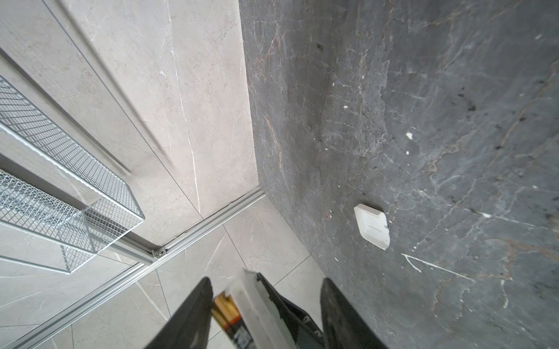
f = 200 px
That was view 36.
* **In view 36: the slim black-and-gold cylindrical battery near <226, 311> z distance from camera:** 0.077 m.
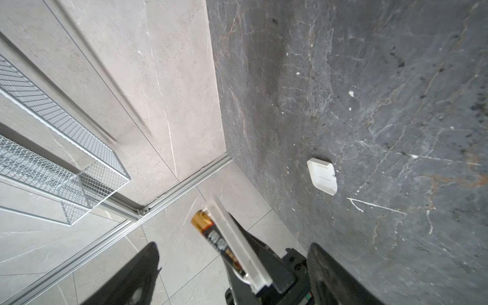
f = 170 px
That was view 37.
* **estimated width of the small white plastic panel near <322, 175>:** 0.038 m.
